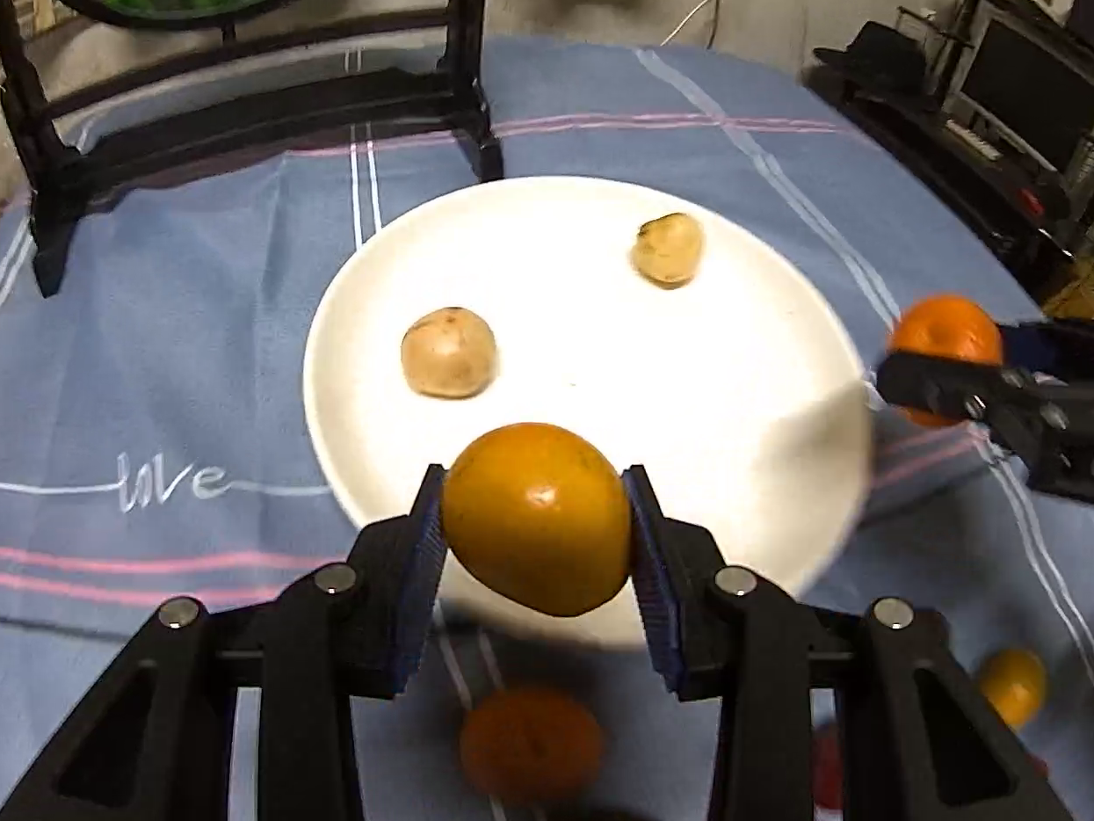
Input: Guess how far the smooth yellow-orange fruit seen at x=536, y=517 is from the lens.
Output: 9.3 centimeters
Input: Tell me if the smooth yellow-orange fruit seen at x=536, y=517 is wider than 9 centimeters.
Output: no
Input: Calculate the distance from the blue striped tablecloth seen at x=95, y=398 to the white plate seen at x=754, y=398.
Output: 33.5 centimeters
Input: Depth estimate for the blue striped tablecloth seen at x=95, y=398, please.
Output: 20.8 centimeters
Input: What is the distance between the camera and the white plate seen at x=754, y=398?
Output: 24.8 centimeters
